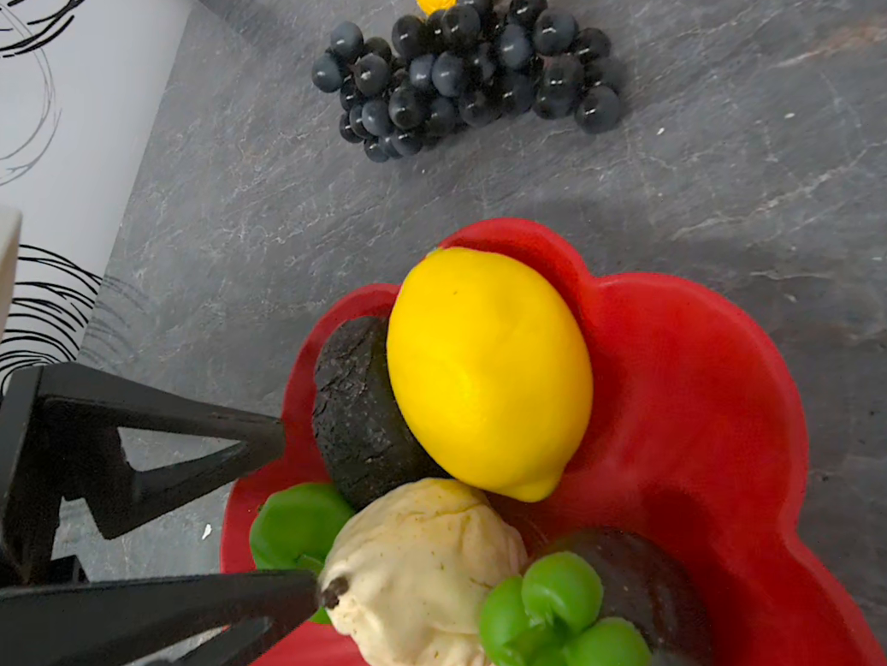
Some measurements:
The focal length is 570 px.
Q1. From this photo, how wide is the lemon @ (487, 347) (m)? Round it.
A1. roughly 0.07 m

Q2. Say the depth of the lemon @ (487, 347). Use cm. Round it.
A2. It's about 18 cm away.

